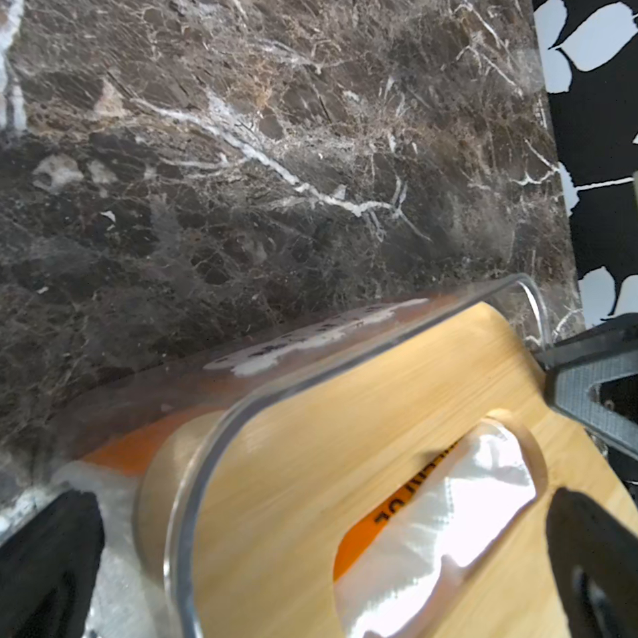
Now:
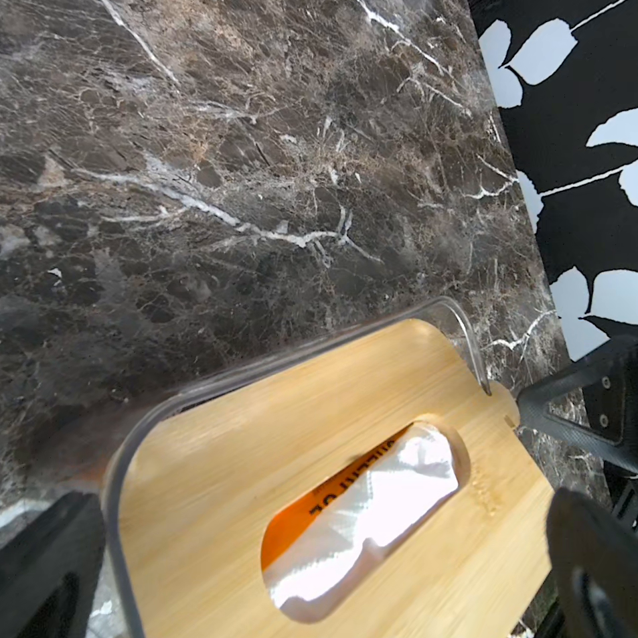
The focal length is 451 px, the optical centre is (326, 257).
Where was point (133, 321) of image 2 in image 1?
[187, 280]
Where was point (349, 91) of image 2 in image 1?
[412, 52]
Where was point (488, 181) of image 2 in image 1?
[532, 167]
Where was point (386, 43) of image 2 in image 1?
[450, 4]
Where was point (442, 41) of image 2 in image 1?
[501, 12]
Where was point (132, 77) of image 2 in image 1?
[199, 2]
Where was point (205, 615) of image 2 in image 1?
out of view
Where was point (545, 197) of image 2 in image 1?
[581, 192]
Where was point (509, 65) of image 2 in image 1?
[560, 47]
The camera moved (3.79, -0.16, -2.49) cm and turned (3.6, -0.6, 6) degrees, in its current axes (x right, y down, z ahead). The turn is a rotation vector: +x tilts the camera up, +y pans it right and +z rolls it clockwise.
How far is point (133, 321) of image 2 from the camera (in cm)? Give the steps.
Match in image 1: (187, 280)
Lens distortion: small
Corrected for the turn = (187, 280) rotated by (-3.6, 0.6, -6) degrees = (196, 323)
Parallax in x = 196 − 133 = 63 px
Pixels from centre = 196 − 326 = -130 px
Depth = (focal length × move right − pixels from centre × move ahead) / parallax = (451 × 3.79 − (-130) × (-2.49)) / 63 = (1709.29 − 323.7) / 63 = 1385.59 / 63 = 22.0 cm
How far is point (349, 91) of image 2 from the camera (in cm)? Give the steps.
Match in image 1: (412, 52)
Lens distortion: small, but non-square pixels can throw off triangulation
Estimated depth ≈ 40.6 cm
